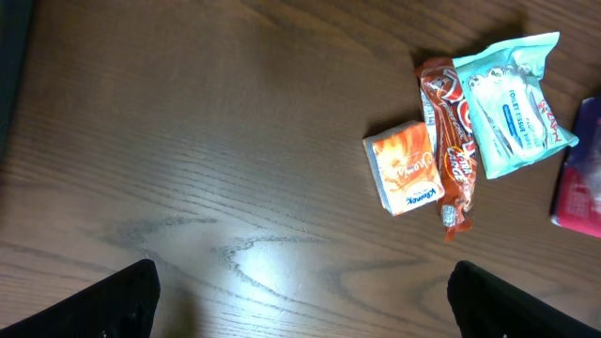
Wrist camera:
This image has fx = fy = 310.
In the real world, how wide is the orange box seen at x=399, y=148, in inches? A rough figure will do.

The width of the orange box seen at x=399, y=148 is 2 in.

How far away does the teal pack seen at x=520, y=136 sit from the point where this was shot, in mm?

Seen from the camera, the teal pack seen at x=520, y=136 lies at a depth of 257 mm.

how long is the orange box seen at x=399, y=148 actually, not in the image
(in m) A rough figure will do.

Based on the photo, the length of the orange box seen at x=399, y=148 is estimated at 0.07 m.

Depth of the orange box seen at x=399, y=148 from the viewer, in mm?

Along the camera's viewing axis, the orange box seen at x=399, y=148 is 259 mm out.

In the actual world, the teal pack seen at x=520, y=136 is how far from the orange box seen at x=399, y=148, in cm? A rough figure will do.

The 3D distance between the teal pack seen at x=520, y=136 and the orange box seen at x=399, y=148 comes to 10 cm.

